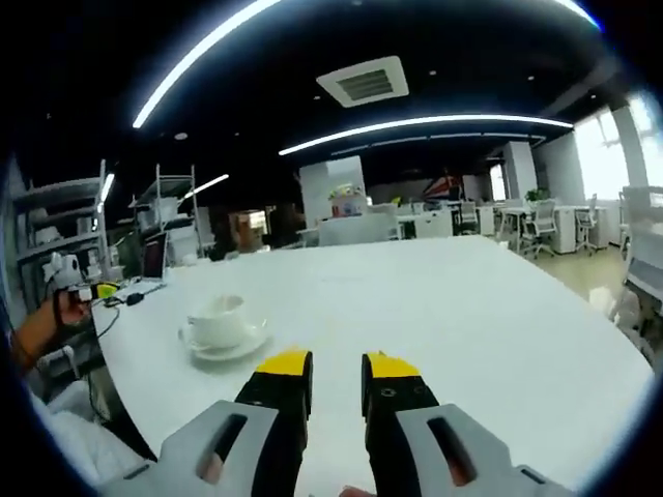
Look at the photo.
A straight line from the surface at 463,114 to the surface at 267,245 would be 5.40 meters long.
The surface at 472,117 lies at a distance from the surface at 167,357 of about 4.59 meters.
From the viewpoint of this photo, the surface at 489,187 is 4.62 meters away.
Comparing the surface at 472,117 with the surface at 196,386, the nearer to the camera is the surface at 196,386.
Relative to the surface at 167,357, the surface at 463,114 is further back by 2.60 meters.
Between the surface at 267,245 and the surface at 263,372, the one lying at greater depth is the surface at 267,245.
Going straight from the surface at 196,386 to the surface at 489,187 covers 6.42 meters.
